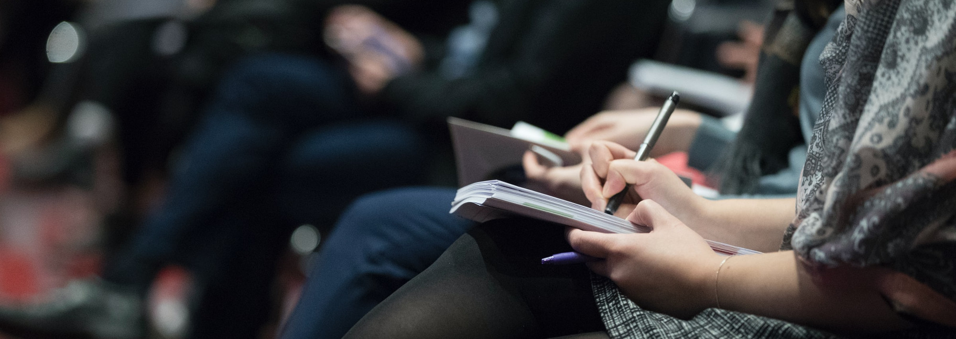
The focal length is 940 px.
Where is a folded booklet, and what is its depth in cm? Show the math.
Position in the image: (547, 209)
Endpoints: (455, 195), (759, 252)
Size in pixels = √((759 - 455)² + (252 - 195)²) = 309 px
Actual size ≈ 20.0 cm
Depth = focal length × actual size / size in pixels = 940 × 20.0 / 309 = 60.8 cm
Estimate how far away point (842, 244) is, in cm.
52.1
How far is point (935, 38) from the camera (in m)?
0.506
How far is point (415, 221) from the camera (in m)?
0.775
